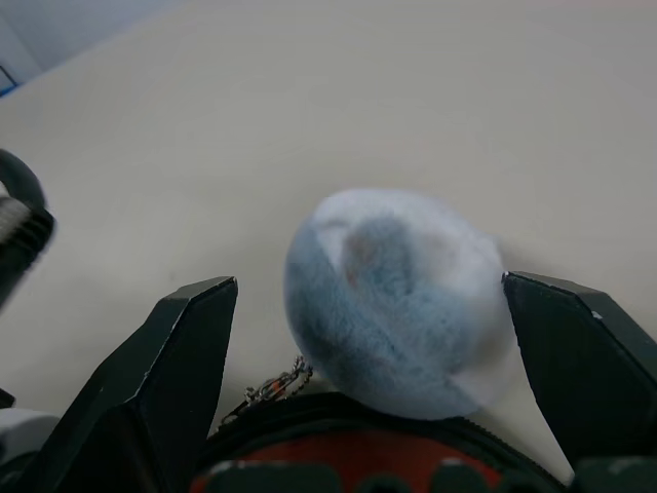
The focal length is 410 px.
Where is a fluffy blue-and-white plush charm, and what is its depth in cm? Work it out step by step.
Location: (397, 308)
Endpoints: (400, 191), (400, 415)
Size in the image = 415 - 191 = 224 px
Actual size ≈ 5.8 cm
Depth = focal length · actual size / size in the image = 410 · 5.8 / 224 = 10.6 cm
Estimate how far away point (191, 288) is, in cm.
8.9
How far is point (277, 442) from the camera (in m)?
0.140
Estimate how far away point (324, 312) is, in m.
0.106
